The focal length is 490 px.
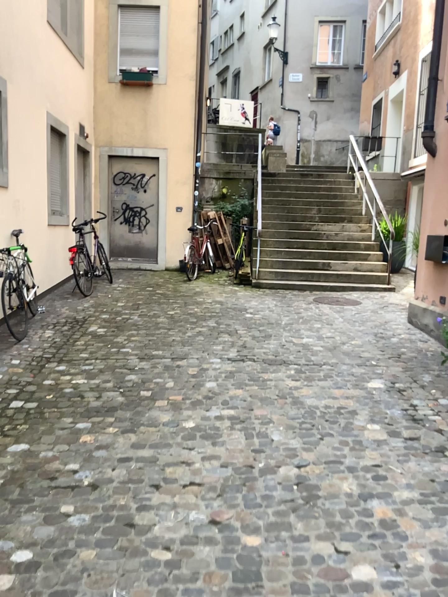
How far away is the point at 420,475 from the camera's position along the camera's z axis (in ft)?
9.02

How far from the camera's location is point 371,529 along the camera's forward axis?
2311 millimetres

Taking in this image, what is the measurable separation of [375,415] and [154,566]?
1994 millimetres

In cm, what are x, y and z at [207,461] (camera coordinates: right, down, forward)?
(-9, 99, 288)

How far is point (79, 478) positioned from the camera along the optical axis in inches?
106

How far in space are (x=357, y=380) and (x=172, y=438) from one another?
1.79m

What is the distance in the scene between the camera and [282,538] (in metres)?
2.25

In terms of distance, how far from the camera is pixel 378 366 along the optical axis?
4.50 meters

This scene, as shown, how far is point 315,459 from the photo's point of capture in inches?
114

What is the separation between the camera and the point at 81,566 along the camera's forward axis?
207cm

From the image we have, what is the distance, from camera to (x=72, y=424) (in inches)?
130

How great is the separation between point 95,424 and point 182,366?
125 cm

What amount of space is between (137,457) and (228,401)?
3.23 feet

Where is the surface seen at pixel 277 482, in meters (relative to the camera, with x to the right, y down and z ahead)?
(0.30, 1.04, 2.67)

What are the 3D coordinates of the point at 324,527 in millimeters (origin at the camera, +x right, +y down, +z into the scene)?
(478, 1110, 2326)

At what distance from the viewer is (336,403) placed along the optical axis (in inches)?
145
